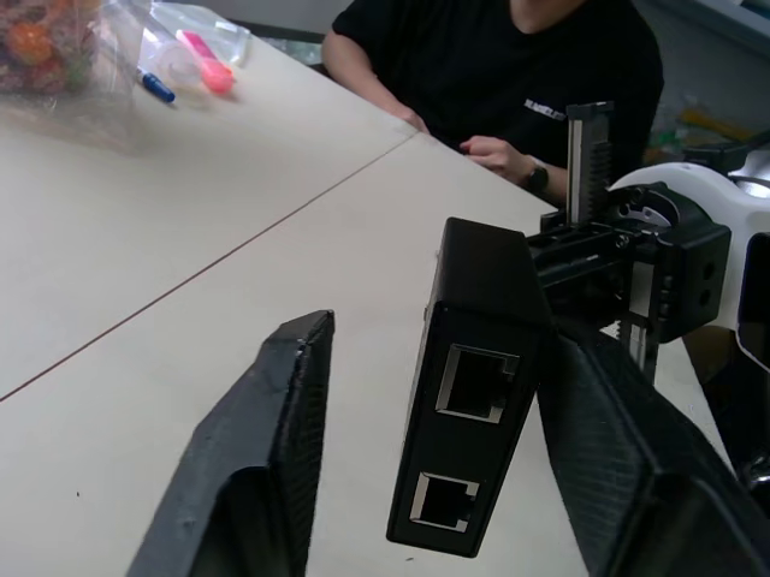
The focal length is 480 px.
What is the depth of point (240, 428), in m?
0.064
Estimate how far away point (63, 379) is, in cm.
20.7
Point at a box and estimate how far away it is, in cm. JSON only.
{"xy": [474, 398], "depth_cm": 8.9}
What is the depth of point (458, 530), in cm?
10.0
